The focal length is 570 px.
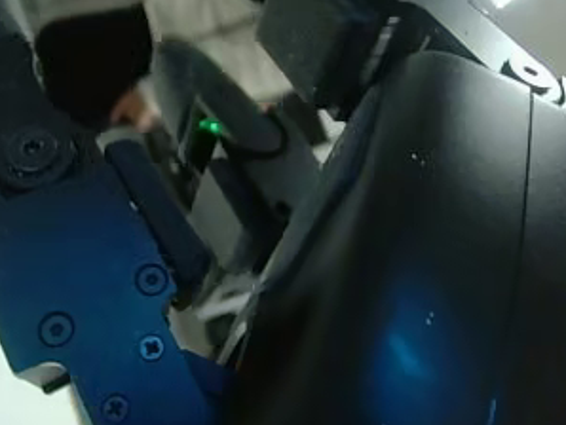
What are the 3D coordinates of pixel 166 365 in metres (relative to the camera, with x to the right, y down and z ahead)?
(-0.014, 0.018, 0.069)

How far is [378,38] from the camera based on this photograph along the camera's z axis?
0.303 ft

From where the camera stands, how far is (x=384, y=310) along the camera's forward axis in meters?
0.056

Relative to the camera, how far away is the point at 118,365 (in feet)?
0.225

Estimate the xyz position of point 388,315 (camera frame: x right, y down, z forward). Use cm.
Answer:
(1.0, 1.0, 5.6)

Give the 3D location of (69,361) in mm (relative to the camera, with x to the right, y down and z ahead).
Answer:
(-26, 18, 68)

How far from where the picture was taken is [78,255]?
0.237ft

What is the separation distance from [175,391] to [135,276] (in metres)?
0.015

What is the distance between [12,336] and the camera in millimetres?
68

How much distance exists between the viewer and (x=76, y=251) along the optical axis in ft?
0.238

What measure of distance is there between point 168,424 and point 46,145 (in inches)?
1.58

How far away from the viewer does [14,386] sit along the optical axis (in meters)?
0.488

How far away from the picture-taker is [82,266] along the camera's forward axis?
7.2 centimetres

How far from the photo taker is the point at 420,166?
0.211 ft

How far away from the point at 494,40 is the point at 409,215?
4.5 cm
